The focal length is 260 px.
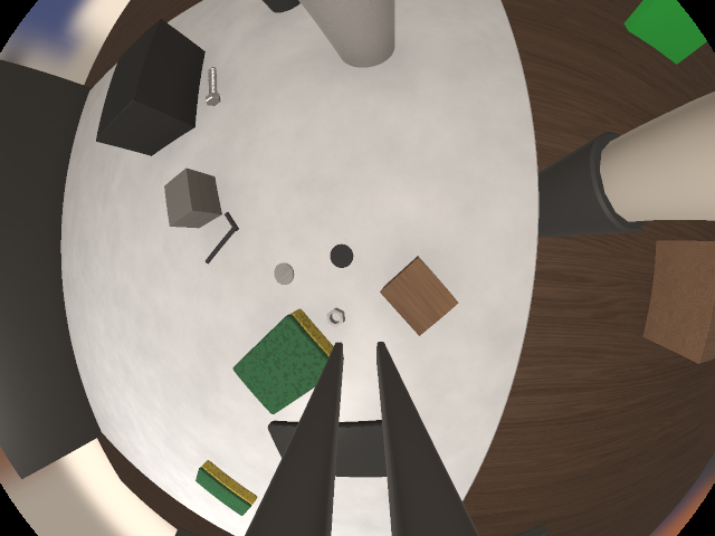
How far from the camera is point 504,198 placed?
6.77 inches

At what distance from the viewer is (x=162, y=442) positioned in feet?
1.00

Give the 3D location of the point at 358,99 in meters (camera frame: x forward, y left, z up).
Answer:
(0.189, 0.000, 0.143)

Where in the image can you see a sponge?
[285,362]

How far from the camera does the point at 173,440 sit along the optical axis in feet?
0.96

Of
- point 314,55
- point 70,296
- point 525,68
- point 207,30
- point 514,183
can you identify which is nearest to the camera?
point 514,183

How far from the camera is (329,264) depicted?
20.5cm

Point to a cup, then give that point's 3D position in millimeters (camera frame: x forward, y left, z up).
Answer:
(356, 28), at (128, 0, 169)

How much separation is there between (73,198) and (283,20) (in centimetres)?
62.9

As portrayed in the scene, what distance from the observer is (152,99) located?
160 millimetres

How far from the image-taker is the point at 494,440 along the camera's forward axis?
814mm

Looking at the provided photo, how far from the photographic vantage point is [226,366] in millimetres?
240

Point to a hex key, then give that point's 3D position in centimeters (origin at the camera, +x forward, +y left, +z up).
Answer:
(225, 238), at (22.0, 12.4, 2.8)

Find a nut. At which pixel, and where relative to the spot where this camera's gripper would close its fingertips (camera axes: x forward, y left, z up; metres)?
(334, 322), offset (0.053, 0.020, 0.007)

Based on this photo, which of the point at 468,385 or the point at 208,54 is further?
the point at 208,54

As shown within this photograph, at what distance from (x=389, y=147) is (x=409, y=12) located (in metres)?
0.17

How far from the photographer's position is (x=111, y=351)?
12.39 inches

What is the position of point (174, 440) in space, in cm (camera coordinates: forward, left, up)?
(29.1, 30.7, -29.0)

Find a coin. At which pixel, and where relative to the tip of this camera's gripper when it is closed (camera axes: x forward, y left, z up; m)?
(341, 256), offset (0.049, 0.014, 0.060)

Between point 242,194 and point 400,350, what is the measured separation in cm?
19.5

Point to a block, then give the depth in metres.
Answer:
(419, 296), 0.162 metres

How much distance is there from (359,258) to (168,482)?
0.69 m

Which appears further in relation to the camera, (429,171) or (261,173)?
(261,173)
